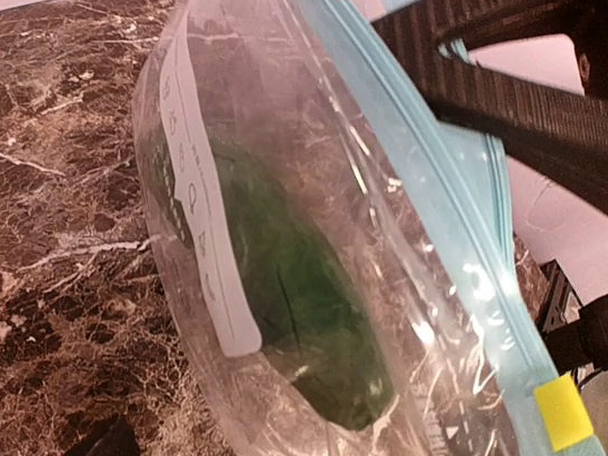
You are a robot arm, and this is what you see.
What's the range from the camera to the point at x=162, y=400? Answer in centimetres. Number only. 21.8
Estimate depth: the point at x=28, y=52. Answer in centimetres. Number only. 29.4
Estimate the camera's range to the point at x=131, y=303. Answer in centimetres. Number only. 24.1
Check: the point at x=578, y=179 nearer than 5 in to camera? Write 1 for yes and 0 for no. 1
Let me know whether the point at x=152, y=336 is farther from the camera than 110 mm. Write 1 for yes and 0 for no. 1
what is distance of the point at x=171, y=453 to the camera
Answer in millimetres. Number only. 203
